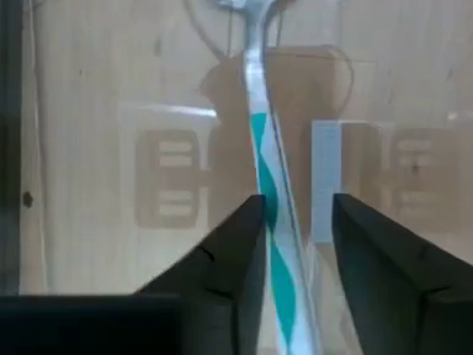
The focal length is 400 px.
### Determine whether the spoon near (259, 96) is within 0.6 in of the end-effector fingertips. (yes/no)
no

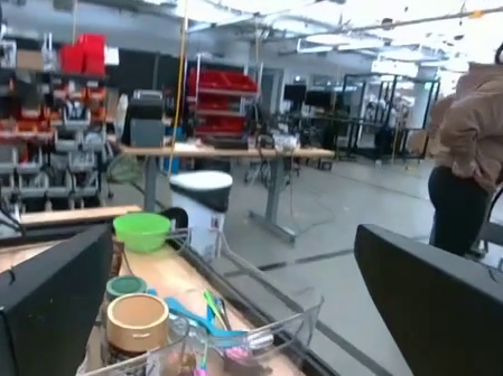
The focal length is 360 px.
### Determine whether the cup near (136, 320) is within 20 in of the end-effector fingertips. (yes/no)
yes

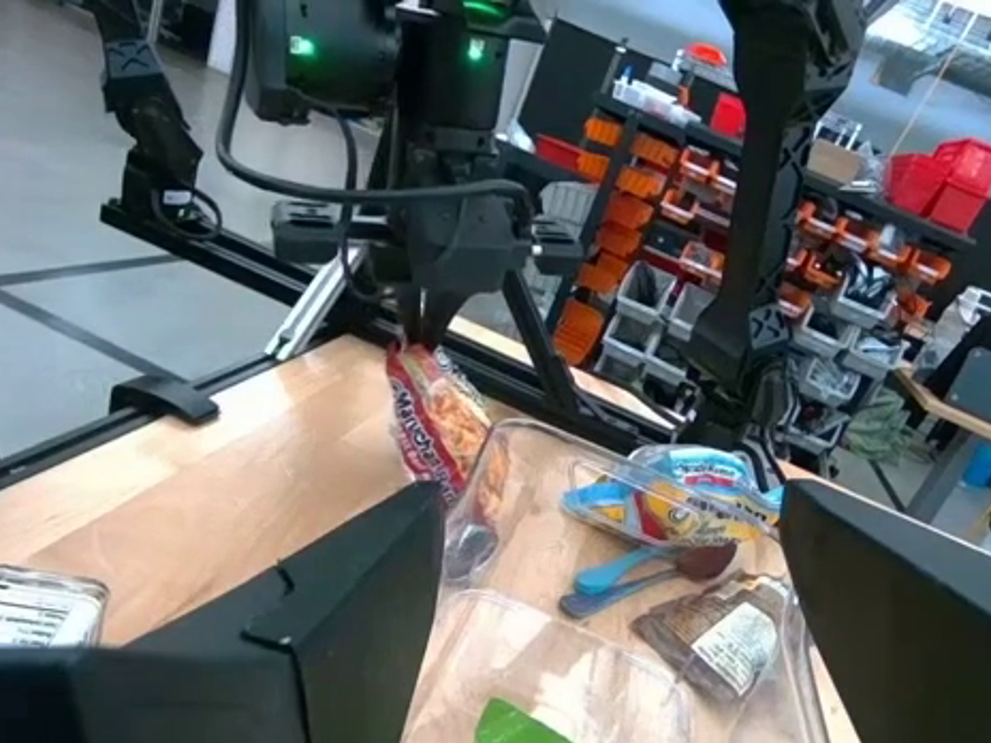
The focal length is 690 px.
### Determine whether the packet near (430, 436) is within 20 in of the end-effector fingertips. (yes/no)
yes

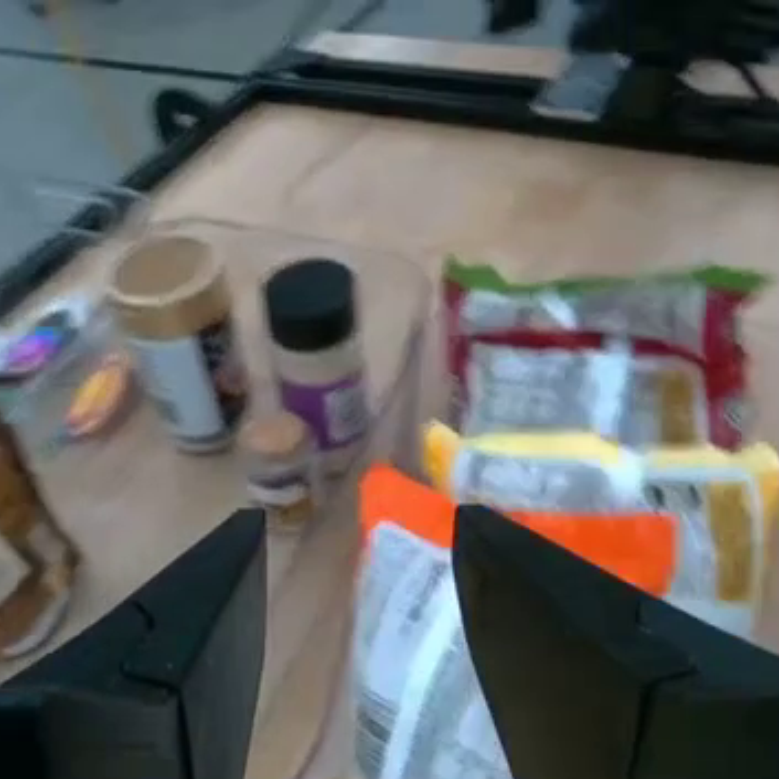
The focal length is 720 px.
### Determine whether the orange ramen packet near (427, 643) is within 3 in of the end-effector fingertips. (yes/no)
no

